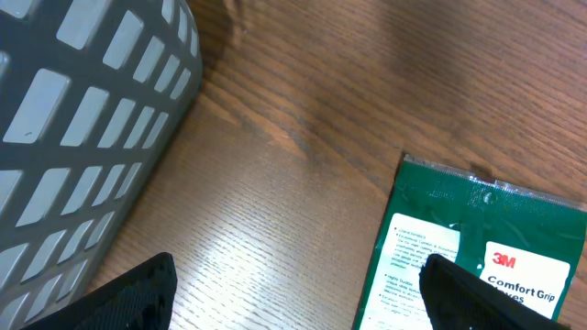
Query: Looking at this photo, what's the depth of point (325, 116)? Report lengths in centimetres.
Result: ~23 cm
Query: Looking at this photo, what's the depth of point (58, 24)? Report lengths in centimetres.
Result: ~9 cm
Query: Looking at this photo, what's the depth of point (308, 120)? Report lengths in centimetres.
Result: ~23 cm
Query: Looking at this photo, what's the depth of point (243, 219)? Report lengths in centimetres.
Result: ~23 cm
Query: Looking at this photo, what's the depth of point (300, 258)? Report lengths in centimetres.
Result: ~23 cm
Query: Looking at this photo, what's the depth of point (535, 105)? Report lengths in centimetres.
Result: ~23 cm
